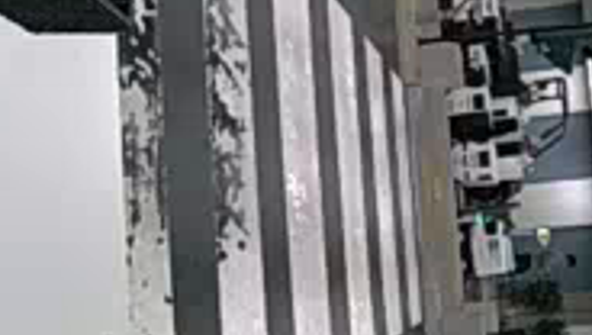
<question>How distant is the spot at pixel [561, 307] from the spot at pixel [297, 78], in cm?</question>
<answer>It comes to 735.6cm.</answer>
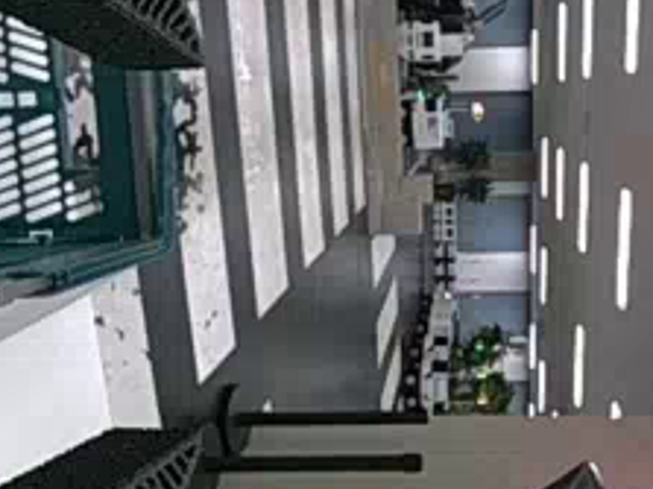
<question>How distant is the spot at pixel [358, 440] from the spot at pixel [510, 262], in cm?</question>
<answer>It comes to 995.1cm.</answer>
